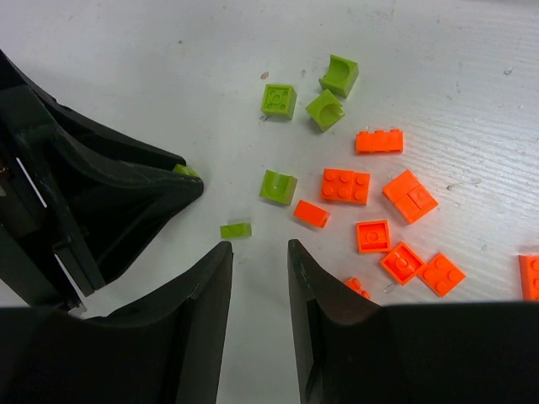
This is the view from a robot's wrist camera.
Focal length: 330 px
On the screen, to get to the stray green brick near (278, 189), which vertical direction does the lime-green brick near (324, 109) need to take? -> down
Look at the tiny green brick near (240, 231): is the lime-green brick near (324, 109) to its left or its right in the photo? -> right
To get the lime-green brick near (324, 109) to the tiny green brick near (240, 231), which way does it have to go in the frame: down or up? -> down
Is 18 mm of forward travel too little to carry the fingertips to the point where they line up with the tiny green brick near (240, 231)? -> yep
